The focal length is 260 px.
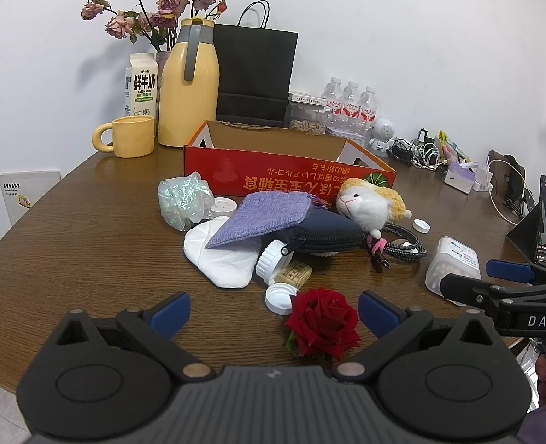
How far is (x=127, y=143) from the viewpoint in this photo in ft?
1.529

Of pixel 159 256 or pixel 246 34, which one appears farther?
pixel 246 34

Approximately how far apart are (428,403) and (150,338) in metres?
0.080

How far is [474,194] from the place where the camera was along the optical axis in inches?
27.30

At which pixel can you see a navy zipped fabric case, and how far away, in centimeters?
(326, 232), 21.6 centimeters

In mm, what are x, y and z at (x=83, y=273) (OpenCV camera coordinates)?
(-184, 48, 204)

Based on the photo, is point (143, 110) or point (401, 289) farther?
point (143, 110)

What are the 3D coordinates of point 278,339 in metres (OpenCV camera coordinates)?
(0.004, 0.089, 0.187)

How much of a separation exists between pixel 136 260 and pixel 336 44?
0.842 meters

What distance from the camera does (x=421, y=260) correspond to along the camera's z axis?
30.6 cm

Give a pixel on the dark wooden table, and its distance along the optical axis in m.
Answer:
[82,246], 0.236 m

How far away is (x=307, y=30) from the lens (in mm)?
668

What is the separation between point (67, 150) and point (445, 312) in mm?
1137

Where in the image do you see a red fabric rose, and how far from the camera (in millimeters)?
(324, 323), 170 millimeters

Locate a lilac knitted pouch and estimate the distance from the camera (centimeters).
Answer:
[266,218], 24.7 centimeters

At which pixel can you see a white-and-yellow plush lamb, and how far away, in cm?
(372,204), 28.0 cm

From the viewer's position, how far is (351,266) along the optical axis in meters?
0.277

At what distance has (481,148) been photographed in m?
0.940

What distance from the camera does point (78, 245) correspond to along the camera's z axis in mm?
236

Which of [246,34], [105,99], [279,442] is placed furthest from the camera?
[105,99]

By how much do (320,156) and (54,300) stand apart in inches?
22.41

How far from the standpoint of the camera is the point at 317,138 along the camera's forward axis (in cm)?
57.3
